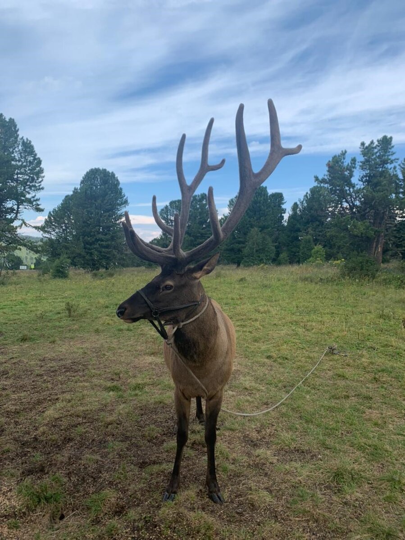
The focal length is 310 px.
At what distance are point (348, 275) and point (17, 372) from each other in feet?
50.5

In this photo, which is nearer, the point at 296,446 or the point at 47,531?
the point at 47,531

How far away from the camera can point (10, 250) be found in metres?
22.1

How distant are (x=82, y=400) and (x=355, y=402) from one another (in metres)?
4.20

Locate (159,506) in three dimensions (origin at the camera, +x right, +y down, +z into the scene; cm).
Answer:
(-39, 216, 284)

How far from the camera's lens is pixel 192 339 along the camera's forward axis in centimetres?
290

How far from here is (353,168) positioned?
76.7 ft

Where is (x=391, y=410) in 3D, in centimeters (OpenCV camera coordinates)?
(272, 202, 450)

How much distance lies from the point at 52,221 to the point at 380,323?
1476 inches

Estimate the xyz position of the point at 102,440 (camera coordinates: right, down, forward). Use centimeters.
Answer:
(-122, 210, 384)

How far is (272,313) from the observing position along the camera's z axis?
10.1 metres

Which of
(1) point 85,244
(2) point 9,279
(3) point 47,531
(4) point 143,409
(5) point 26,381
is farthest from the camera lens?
(1) point 85,244

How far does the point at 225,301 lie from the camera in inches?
476

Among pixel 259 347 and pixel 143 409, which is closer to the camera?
pixel 143 409

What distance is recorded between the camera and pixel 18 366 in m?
6.18

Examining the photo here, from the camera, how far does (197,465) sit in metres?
3.43

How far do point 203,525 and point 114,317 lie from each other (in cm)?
799

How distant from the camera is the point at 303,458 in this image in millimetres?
3539

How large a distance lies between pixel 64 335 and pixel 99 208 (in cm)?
2667

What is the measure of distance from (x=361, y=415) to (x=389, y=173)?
22.5 m

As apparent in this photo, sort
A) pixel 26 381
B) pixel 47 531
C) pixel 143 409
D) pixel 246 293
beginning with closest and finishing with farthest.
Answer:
pixel 47 531, pixel 143 409, pixel 26 381, pixel 246 293

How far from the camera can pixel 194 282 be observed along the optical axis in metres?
2.92

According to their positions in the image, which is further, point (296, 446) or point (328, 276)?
point (328, 276)
